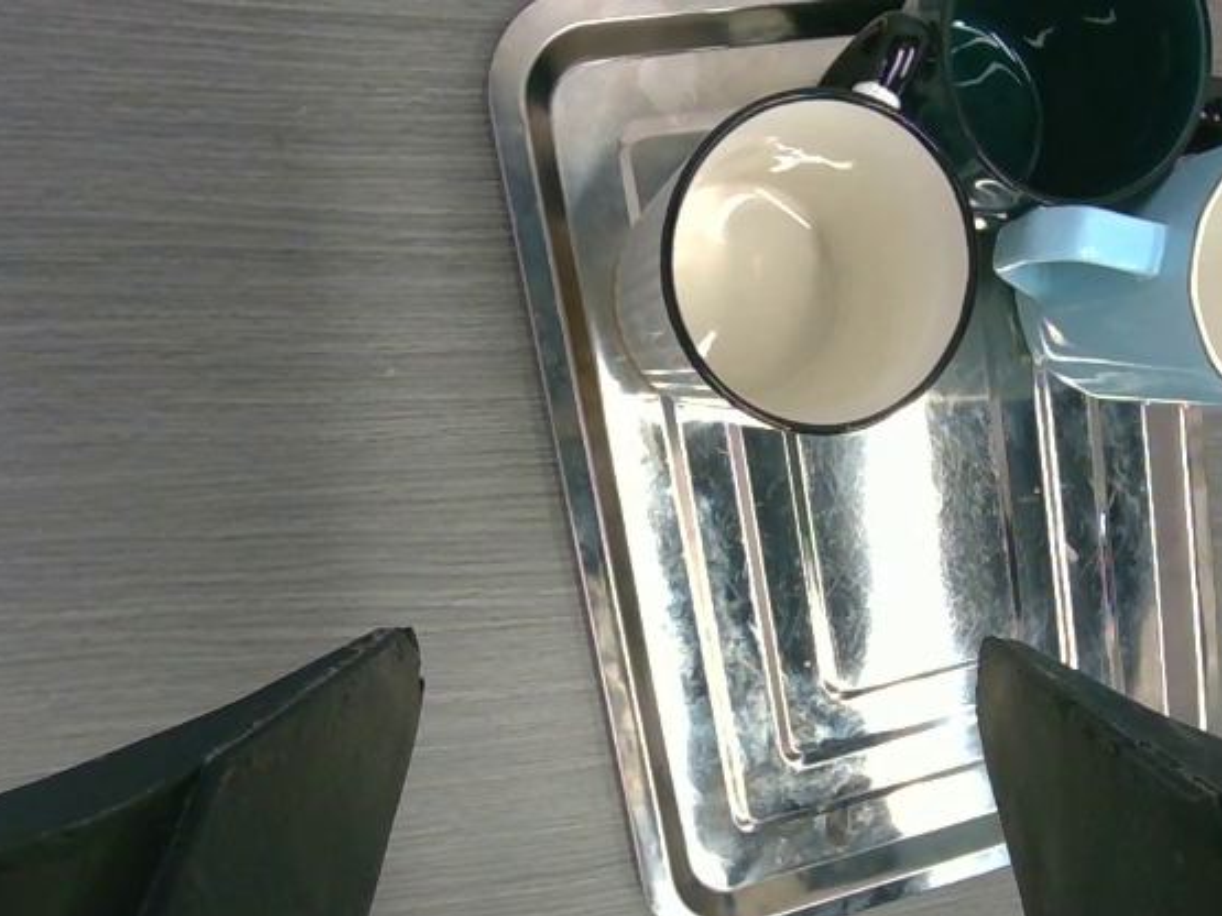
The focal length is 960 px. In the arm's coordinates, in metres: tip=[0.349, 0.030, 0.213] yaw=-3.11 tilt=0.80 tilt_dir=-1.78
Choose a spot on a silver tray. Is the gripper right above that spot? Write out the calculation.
Silver tray: pixel (811, 566)
Where the gripper would land: (569, 531)
Offset right in the image ≈ 0.093 m
Offset up in the image ≈ -0.016 m
Image right, in the arm's axes = (cos(yaw), sin(yaw)) = (cos(-3.11), sin(-3.11)) = (-1.000, -0.032)
Image up, in the arm's axes = (-sin(yaw), cos(yaw)) = (0.032, -1.000)
Move = offset right · image right + offset up · image up = 0.093 · (-1.000, -0.032) + (-0.016) · (0.032, -1.000) = (-0.094, 0.013) m
New position = tip + move = (0.349, 0.030) + (-0.094, 0.013) = (0.255, 0.043) m
Length of the move = √((-0.094)² + 0.013²) = 0.095 m
Lined up (within 0.02 m)? 0.095 ≥ 0.02, so no
